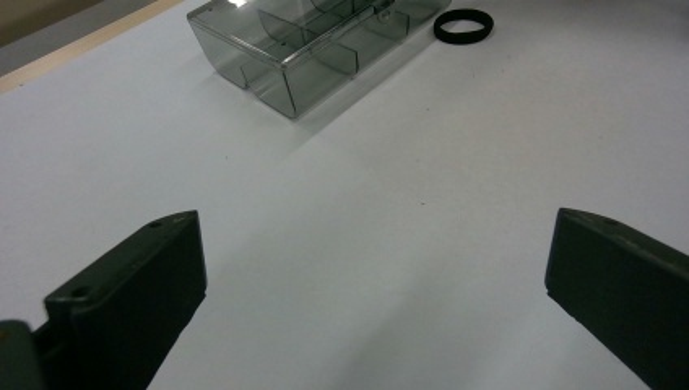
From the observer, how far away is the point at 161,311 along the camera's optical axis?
7.1 cm

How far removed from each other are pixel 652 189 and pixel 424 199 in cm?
11.8

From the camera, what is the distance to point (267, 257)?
0.191 m

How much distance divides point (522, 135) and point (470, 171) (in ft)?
0.146

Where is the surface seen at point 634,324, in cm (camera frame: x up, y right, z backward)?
(-2.5, 5.7, -6.8)

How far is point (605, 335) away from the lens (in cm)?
7.5

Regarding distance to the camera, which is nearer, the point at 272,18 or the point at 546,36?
the point at 546,36

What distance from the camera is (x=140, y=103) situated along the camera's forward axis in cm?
29.6

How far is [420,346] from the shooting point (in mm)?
154

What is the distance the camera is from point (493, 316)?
0.158 meters

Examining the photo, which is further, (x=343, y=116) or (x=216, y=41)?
(x=216, y=41)

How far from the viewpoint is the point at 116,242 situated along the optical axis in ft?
0.692

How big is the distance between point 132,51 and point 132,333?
0.378 meters

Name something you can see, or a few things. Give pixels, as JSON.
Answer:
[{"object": "box", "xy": [301, 49]}]

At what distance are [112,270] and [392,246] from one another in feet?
0.461

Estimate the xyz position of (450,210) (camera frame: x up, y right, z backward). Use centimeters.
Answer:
(-0.8, 5.8, -19.3)

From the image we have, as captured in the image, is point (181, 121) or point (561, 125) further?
point (181, 121)

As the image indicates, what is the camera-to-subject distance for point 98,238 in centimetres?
21.5
